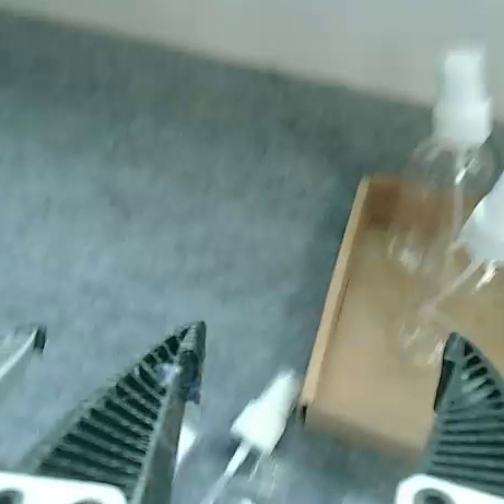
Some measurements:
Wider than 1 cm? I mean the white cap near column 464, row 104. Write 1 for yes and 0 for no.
1
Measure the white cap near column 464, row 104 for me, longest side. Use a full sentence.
Measured end to end, the white cap near column 464, row 104 is approximately 4.0 cm.
